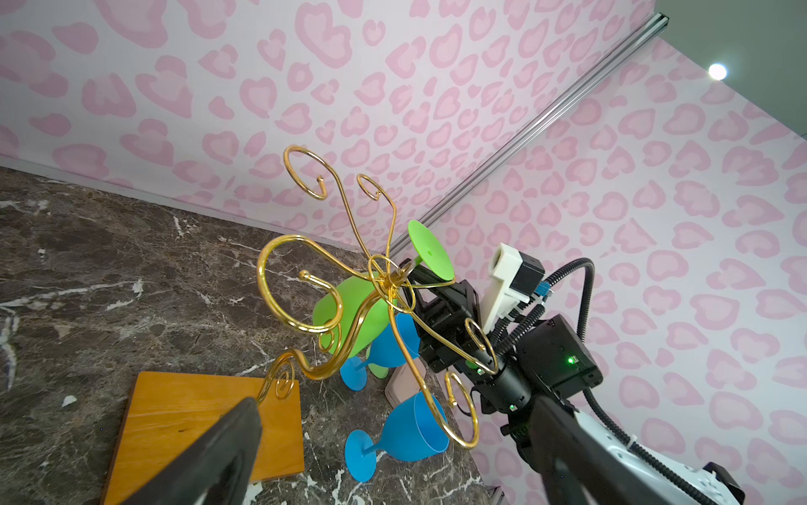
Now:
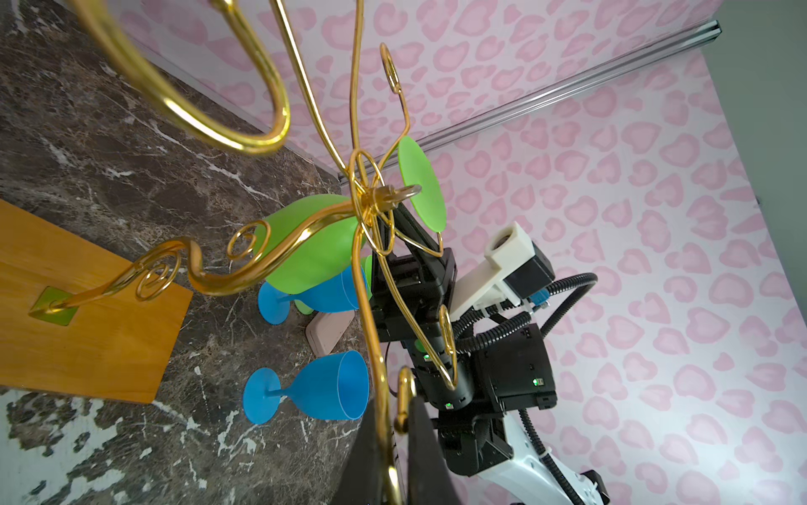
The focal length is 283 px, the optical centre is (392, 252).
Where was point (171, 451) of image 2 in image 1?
[300, 504]
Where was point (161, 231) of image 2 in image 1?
[265, 333]
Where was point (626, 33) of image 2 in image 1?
[581, 57]
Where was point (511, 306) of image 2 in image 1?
[525, 304]
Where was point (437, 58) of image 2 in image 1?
[429, 141]
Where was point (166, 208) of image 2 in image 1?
[266, 316]
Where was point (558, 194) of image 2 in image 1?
[581, 200]
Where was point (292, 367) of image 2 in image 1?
[380, 427]
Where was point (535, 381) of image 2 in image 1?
[571, 360]
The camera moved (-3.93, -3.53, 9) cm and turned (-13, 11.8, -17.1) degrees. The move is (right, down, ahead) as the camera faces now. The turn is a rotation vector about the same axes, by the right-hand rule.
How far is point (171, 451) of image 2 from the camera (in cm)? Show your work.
Match in image 1: (300, 504)
Lens distortion: small, but non-square pixels can throw off triangulation
Depth by eye ≈ 31.7 cm
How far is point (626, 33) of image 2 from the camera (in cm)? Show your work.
Match in image 1: (581, 57)
Lens distortion: small, but non-square pixels can throw off triangulation
Depth by eye ≈ 61.4 cm
